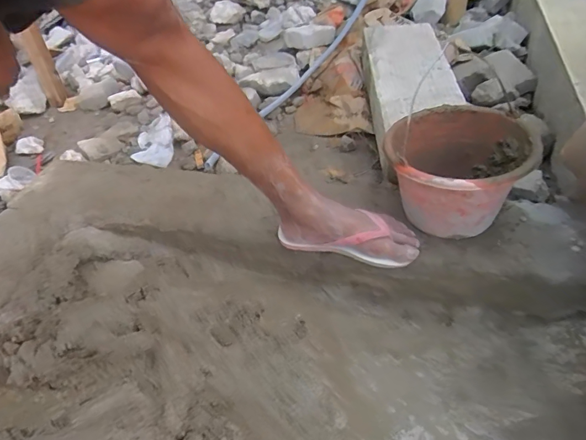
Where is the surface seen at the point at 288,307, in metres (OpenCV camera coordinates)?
(-0.009, 0.168, 0.804)

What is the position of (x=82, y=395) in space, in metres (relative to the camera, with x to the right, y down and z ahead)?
(-0.210, 0.175, 0.407)

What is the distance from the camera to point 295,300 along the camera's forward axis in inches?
32.30

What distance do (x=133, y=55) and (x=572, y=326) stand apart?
0.774 metres

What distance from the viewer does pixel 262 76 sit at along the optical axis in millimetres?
1248

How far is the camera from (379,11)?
4.774ft

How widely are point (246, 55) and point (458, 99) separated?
760mm

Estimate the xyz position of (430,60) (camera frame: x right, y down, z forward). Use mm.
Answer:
(345, -401, 1083)

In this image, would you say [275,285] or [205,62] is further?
[275,285]

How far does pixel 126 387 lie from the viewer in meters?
0.594

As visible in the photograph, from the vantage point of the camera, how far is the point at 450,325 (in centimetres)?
75.9

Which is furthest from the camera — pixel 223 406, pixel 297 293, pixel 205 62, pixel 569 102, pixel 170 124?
pixel 170 124

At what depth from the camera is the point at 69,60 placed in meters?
1.504

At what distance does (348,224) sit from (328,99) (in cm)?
59.6

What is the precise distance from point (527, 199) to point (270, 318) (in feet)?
1.786

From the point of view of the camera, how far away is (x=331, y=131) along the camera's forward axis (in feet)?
3.680

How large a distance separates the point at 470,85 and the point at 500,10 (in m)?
0.477

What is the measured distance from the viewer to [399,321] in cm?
78.0

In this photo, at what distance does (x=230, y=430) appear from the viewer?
0.599m

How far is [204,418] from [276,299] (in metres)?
0.267

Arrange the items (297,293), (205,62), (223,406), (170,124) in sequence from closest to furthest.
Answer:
(205,62)
(223,406)
(297,293)
(170,124)

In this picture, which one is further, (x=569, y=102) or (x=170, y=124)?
(x=170, y=124)

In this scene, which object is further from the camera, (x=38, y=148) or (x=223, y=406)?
(x=38, y=148)
